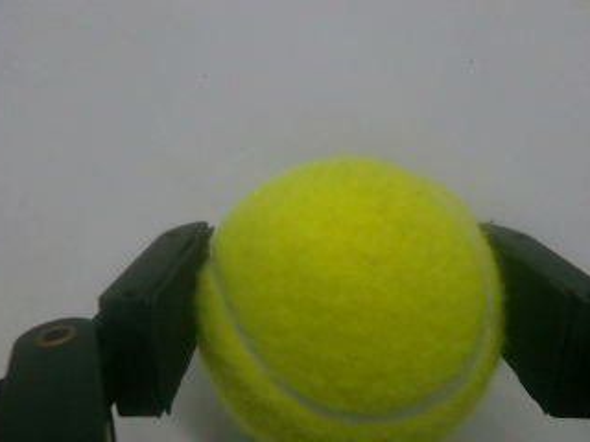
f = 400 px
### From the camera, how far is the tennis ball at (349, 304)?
80mm or so.

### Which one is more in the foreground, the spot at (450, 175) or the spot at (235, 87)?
The spot at (450, 175), it seems.

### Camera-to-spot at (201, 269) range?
94mm or so.

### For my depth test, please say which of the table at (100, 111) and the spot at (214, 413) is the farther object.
Probably the table at (100, 111).

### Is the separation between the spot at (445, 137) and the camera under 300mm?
Yes

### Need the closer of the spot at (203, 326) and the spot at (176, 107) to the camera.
I'd say the spot at (203, 326).

